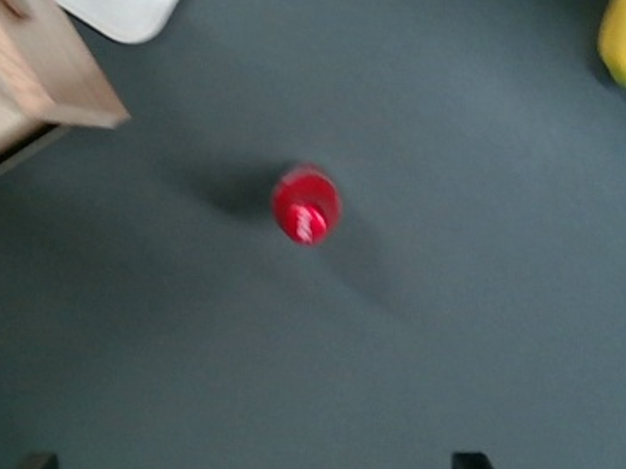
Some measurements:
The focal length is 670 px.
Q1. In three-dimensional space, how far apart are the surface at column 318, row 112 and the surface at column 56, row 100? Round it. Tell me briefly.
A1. The distance is about 0.31 m.

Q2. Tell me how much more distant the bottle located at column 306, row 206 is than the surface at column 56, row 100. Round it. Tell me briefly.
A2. 0.12 m.

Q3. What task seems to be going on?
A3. Reaching to pick something up

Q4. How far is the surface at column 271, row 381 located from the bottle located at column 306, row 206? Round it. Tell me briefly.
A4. ~0.27 m

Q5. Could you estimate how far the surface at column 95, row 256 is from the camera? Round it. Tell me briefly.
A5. Approximately 0.63 m.

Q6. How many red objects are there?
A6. There is one red object.

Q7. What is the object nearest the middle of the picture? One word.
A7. Bottle

